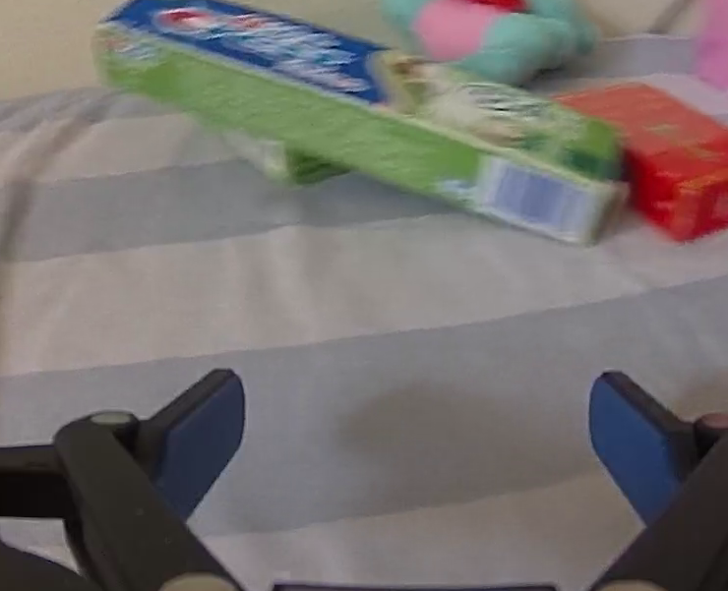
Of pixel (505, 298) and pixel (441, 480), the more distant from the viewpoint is pixel (505, 298).
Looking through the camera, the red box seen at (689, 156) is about 25.0 cm away.
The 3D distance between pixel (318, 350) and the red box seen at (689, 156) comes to 15.3 cm.
